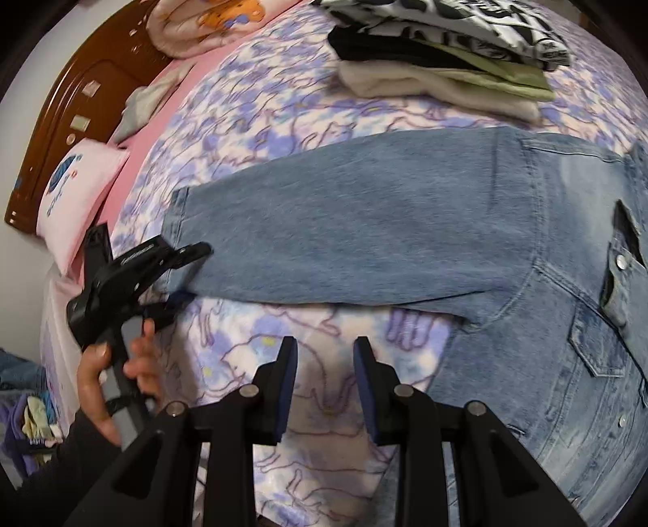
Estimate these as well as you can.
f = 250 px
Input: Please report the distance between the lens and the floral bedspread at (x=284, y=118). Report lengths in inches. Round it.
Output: About 12 inches.
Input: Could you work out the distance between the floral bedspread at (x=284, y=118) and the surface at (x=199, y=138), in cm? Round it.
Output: About 17 centimetres, straight-line.
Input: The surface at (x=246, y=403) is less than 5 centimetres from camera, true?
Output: No.
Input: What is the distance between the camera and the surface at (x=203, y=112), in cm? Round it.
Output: Maybe 36 centimetres.
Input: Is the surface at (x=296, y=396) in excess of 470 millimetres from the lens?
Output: No.
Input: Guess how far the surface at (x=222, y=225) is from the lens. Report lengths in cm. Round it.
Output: About 28 centimetres from the camera.
